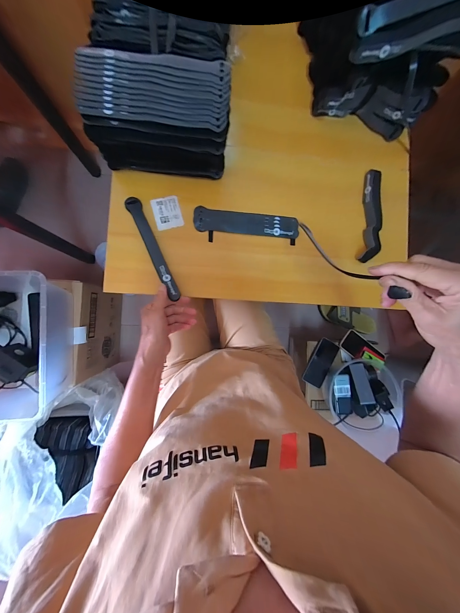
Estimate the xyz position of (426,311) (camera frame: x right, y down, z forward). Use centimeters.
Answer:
(18.5, 0.5, 20.7)

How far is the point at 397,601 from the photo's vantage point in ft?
0.422

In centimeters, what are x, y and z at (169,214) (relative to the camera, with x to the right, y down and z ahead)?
(-11.3, -17.2, 41.2)

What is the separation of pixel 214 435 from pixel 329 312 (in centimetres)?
83.3

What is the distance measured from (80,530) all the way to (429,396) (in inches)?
16.37

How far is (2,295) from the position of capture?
1.921ft

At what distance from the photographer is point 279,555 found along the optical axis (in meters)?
0.138

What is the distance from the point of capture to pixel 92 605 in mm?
146

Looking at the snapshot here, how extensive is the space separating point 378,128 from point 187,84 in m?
0.399

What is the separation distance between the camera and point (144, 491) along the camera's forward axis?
0.657ft

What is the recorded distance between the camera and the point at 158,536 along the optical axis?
16.5cm

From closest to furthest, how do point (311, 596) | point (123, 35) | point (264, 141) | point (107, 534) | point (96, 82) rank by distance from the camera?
1. point (311, 596)
2. point (107, 534)
3. point (96, 82)
4. point (123, 35)
5. point (264, 141)

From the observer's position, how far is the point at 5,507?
0.483 meters

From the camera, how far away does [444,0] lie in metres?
0.302

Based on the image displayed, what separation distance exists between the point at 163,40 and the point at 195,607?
2.003 ft

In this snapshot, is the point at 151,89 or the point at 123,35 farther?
the point at 123,35

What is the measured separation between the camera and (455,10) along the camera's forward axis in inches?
12.33

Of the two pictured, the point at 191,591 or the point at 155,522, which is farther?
the point at 155,522

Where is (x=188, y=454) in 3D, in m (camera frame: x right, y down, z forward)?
(-0.041, 0.148, 0.220)

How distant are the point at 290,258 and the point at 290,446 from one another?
33.0cm

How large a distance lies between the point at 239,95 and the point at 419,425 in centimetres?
78.2

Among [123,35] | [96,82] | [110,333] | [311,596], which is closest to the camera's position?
[311,596]

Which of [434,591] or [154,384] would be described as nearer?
[434,591]
